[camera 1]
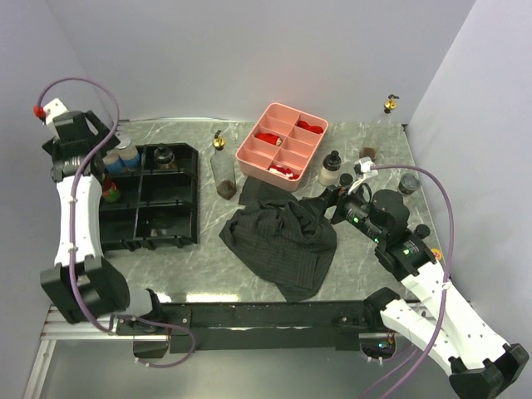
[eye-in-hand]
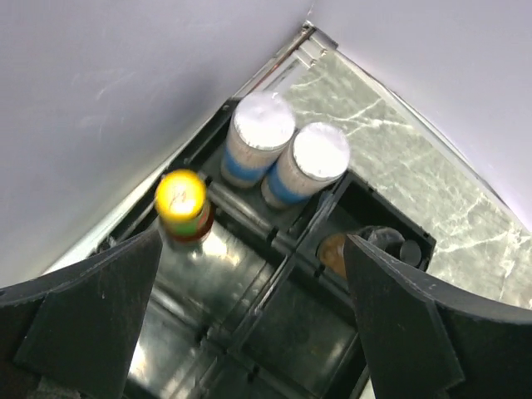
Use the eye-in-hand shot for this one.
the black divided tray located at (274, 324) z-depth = 40.3 cm
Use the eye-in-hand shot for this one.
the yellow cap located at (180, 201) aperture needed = 3.8 cm
